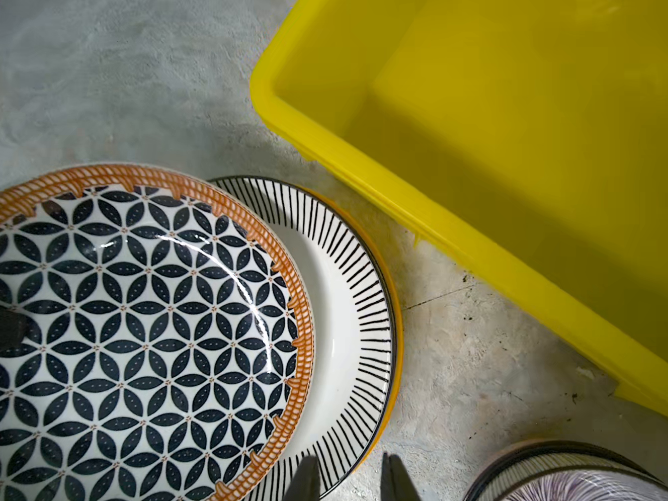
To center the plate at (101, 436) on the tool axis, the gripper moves 0.15 meters left and 0.08 meters down.
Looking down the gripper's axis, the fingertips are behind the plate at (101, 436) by 0.08 meters.
